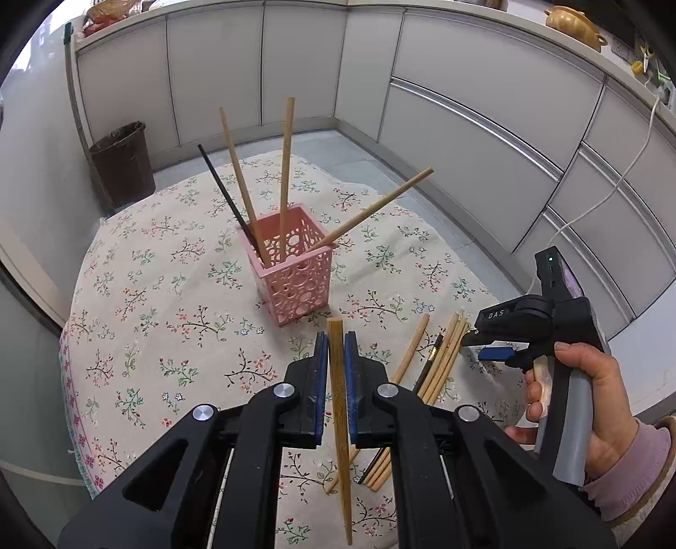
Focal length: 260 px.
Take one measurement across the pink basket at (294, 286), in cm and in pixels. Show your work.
Physical size ≈ 11.8 cm
Edge pixels: (272, 213), (316, 308)
Size in pixels = √((316 - 272)² + (308 - 213)²) = 105 px
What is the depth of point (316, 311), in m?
0.31
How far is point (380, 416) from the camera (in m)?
0.07
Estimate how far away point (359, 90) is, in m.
0.98
